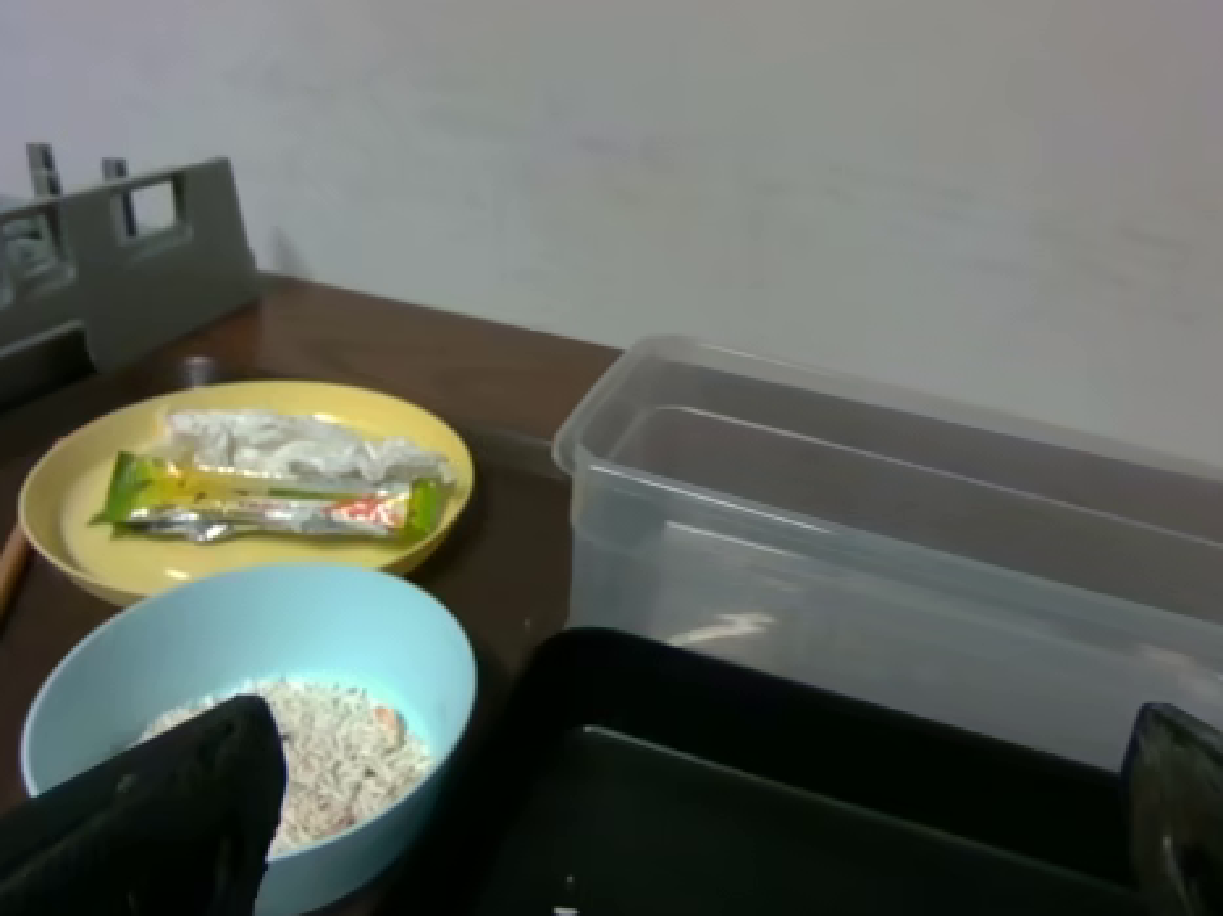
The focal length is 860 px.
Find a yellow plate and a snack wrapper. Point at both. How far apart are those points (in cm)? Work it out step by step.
Yellow plate: at (129, 568), depth: about 34.5 cm
Snack wrapper: at (187, 502), depth: about 36.8 cm
Gap in the image plane: about 2.8 cm
Depth gap = 36.8 - 34.5 = 2.3 cm
Straight-line distance = sqrt(gap in the image plane^2 + depth gap^2) = sqrt(2.8^2 + 2.3^2) = 3.6 cm
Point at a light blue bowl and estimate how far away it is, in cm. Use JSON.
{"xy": [305, 620], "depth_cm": 30.1}
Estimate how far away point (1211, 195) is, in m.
0.51
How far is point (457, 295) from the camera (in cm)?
63.5
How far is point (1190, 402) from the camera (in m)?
0.57
